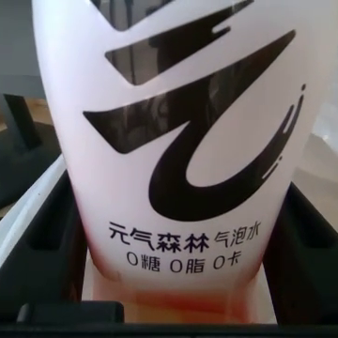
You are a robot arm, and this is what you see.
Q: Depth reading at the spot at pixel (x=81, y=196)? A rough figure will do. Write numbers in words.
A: three inches
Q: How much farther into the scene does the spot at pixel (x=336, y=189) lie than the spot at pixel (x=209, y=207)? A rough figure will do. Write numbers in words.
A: four inches
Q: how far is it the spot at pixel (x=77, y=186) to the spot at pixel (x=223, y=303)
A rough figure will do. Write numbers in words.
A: two inches
